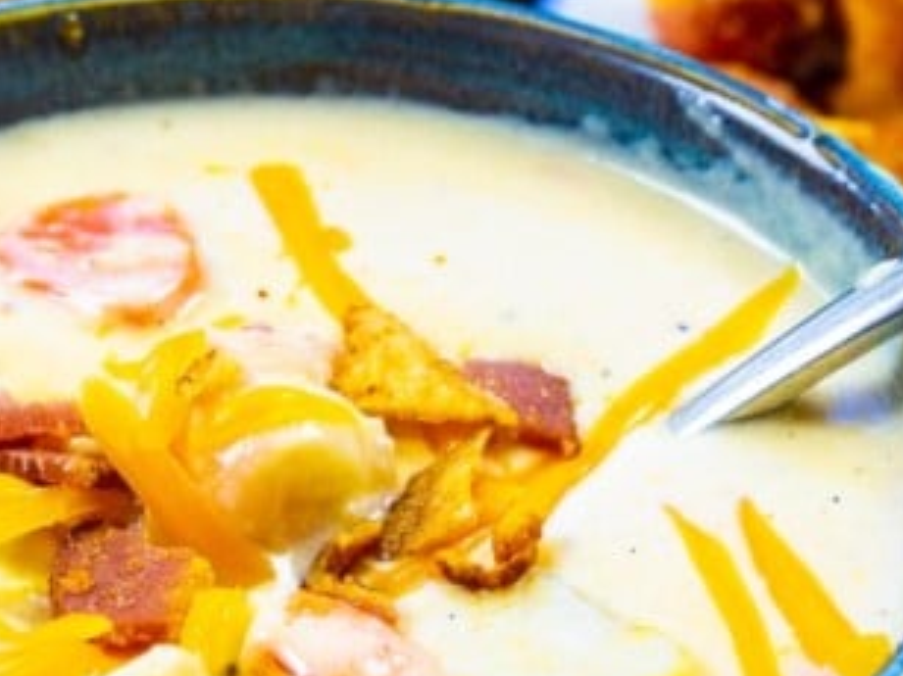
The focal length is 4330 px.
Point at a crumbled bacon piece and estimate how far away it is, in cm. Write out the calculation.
Position in the image: (410, 377)
Endpoints: (342, 339), (510, 430)
Size in pixels = √((510 - 342)² + (430 - 339)²) = 191 px
Real size ≈ 1.6 cm
Depth = focal length × real size / size in pixels = 4330 × 1.6 / 191 = 36.3 cm
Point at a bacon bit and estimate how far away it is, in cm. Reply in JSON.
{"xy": [16, 439], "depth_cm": 35.7}
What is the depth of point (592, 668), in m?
0.336
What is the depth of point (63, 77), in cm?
40.1
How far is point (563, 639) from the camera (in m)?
0.339
